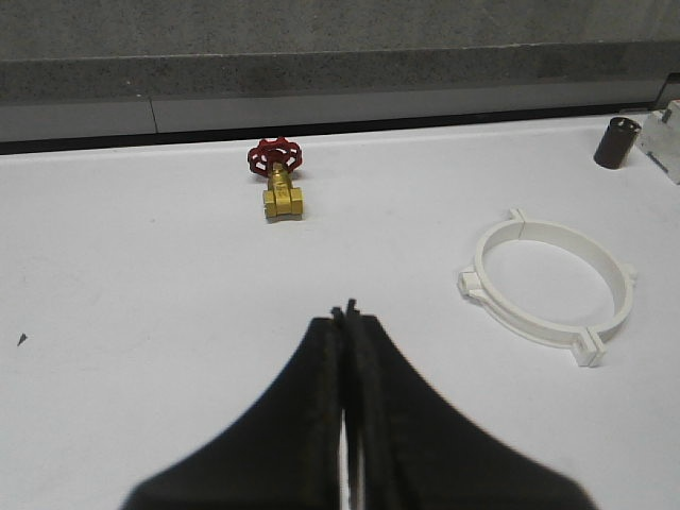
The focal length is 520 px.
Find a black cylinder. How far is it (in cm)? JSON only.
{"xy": [622, 132], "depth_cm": 52.5}
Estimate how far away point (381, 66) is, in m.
0.53
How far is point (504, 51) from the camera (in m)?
0.54
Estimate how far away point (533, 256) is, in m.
0.46
